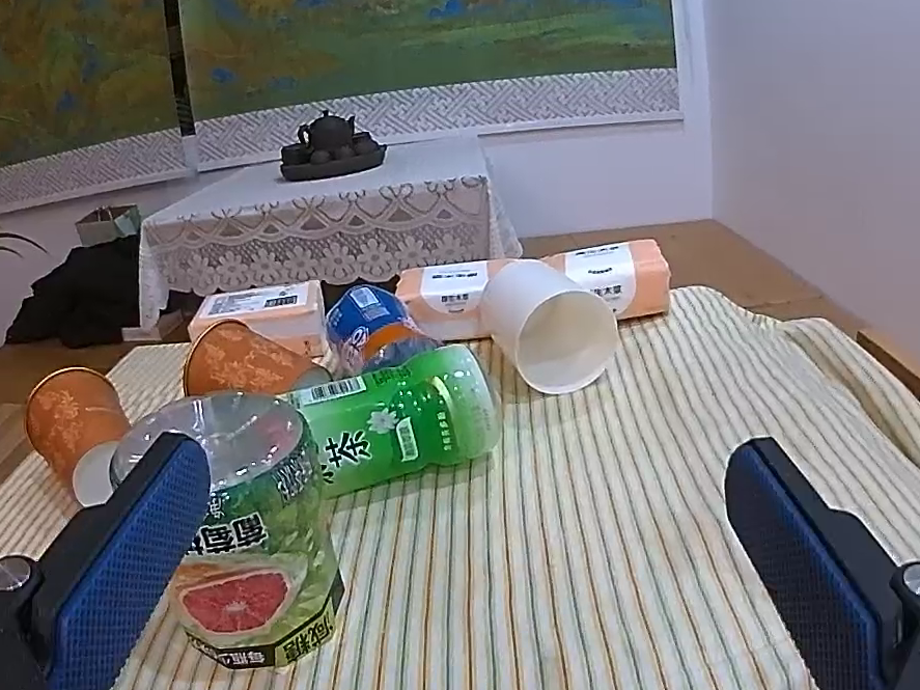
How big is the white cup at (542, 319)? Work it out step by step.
Physical span: about 10.6 cm
Edges: (496, 273), (598, 375)
Span in the image = sqrt((598 - 496)^2 + (375 - 273)^2) = 144 px
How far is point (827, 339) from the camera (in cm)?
45.6
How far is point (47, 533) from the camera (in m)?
0.300
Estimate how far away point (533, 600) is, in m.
0.254
